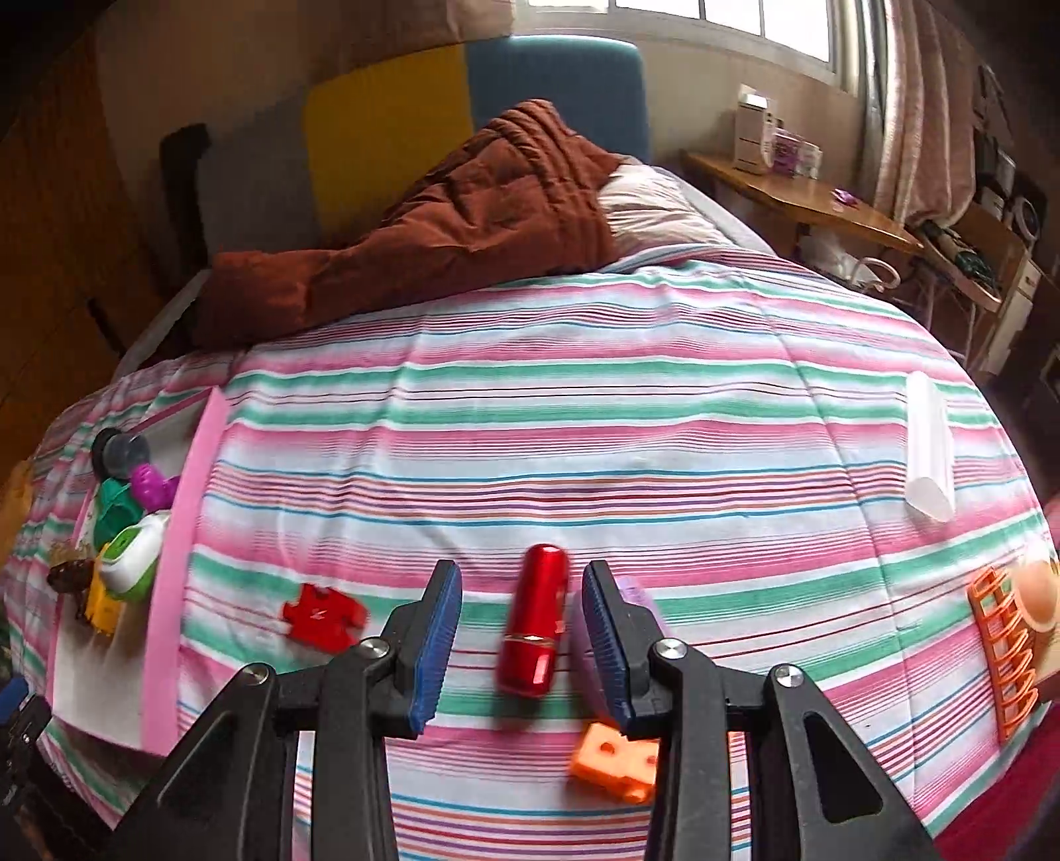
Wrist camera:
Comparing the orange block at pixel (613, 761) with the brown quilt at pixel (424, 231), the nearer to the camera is the orange block.
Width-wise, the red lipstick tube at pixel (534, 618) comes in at 24 millimetres.
